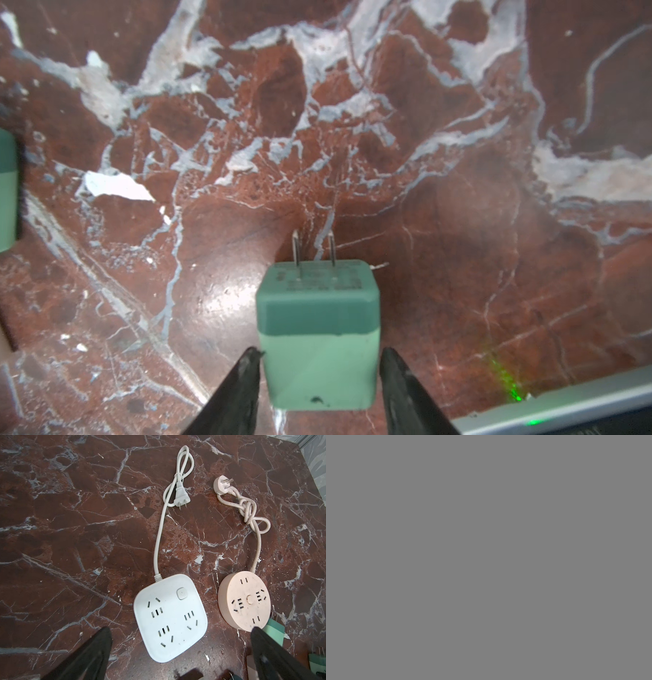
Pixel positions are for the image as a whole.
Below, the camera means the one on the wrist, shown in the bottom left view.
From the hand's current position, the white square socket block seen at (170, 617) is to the left.
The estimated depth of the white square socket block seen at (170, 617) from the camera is 19.8 centimeters.
